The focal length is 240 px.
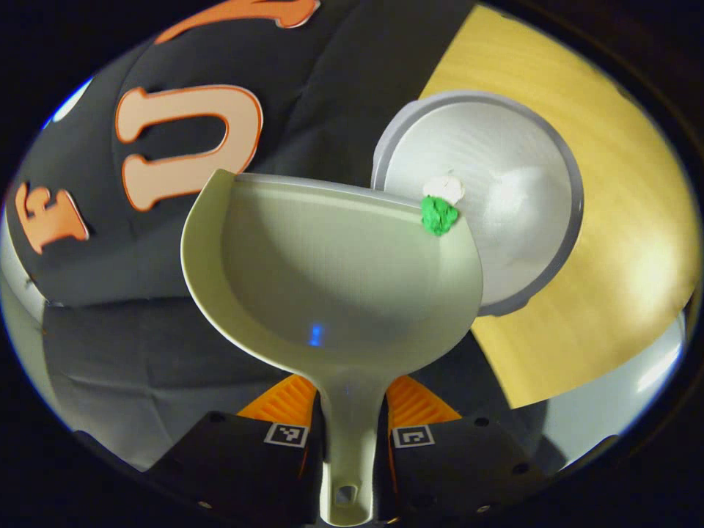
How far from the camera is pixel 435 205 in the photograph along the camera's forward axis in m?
0.179

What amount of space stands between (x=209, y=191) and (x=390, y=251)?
14.5cm

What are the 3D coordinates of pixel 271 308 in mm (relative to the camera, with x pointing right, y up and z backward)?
(-53, -34, -147)

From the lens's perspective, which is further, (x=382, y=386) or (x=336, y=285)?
(x=336, y=285)

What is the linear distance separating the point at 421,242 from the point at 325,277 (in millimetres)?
87

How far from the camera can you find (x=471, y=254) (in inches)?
6.62

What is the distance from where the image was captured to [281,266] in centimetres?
15.9

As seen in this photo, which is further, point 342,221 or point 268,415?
point 342,221

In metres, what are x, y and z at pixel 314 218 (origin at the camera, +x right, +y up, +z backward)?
(-0.028, 0.039, -0.170)

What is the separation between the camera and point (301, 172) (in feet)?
0.703

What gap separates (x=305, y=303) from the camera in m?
0.156

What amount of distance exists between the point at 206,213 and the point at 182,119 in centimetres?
10.7

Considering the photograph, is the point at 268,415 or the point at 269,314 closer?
the point at 268,415

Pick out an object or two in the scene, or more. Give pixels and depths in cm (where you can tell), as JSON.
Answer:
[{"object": "round white garbage bin", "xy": [501, 242]}, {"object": "light wooden counter", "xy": [620, 242]}, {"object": "pale plastic dustpan", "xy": [326, 270], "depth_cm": 16.6}, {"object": "white crumpled paper ball", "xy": [444, 188]}]

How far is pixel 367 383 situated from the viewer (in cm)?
10.0

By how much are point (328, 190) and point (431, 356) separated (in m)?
0.147

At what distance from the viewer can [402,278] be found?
0.179 meters

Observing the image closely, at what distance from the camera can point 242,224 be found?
15.6 centimetres
